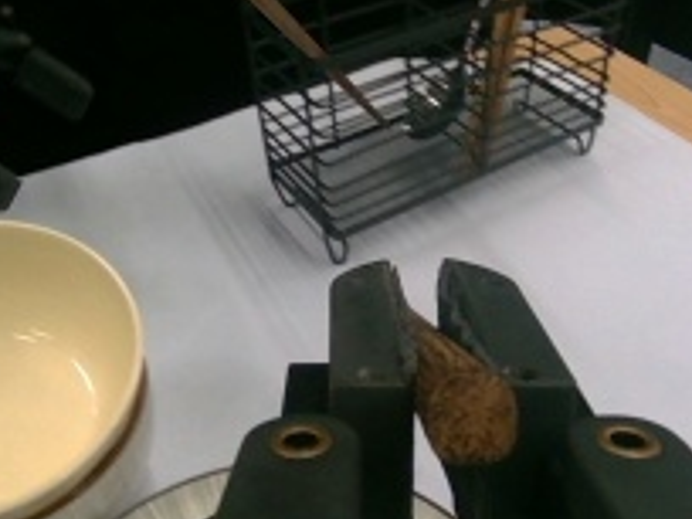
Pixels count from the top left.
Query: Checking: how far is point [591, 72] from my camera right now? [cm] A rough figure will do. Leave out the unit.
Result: 58
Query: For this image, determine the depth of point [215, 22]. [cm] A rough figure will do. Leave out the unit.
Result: 123
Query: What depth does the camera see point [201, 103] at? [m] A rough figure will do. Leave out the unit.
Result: 1.31
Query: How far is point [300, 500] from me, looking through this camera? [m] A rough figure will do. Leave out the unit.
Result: 0.06
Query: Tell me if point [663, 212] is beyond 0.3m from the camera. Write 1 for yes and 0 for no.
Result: 1
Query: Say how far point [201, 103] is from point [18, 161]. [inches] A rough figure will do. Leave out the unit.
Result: 13
